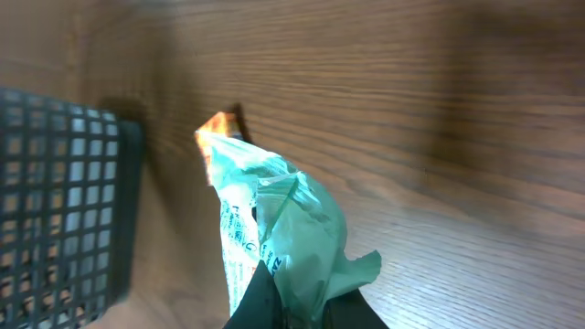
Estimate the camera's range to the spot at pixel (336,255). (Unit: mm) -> Close to 79 millimetres.
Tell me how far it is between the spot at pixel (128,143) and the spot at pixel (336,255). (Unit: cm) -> ~47.4 centimetres
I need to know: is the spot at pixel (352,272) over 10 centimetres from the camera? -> No
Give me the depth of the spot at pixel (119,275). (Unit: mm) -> 489 millimetres.
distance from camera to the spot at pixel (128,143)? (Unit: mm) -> Estimated at 466 millimetres.
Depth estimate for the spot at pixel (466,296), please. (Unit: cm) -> I'd estimate 21.1 centimetres.
